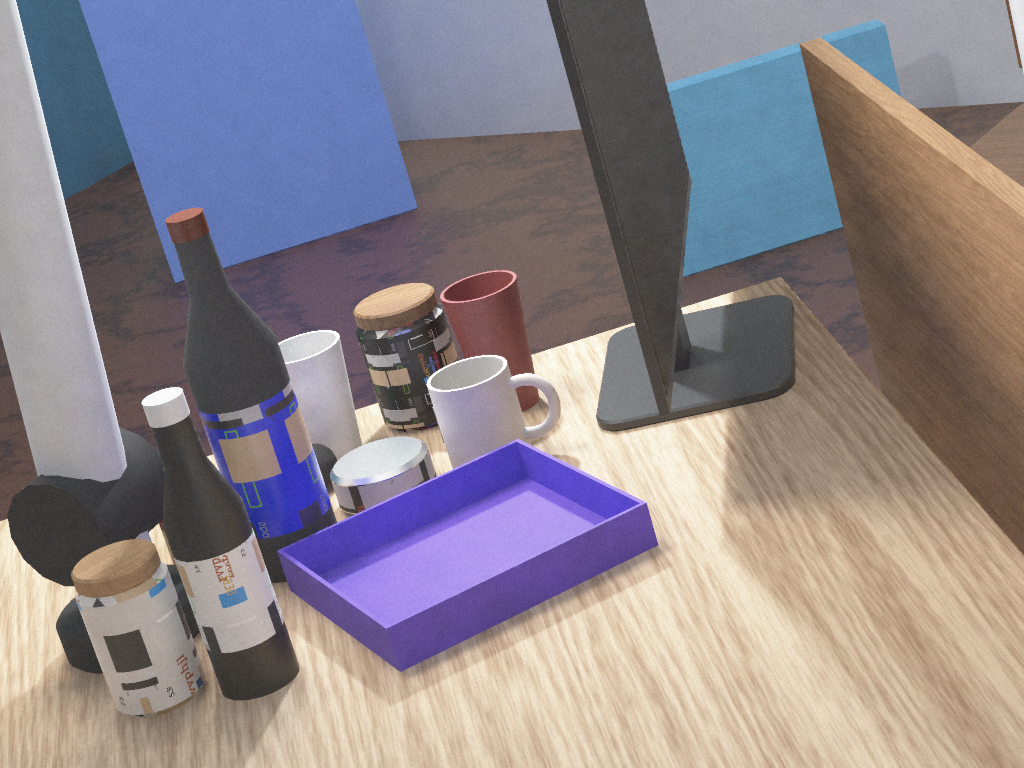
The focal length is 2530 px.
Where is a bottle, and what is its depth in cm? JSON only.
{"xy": [247, 401], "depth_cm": 195.0}
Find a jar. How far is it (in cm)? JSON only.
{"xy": [404, 351], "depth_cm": 219.5}
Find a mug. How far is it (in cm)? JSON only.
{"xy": [485, 407], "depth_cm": 206.8}
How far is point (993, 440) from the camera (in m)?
2.012
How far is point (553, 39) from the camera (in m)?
5.523
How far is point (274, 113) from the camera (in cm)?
525.2
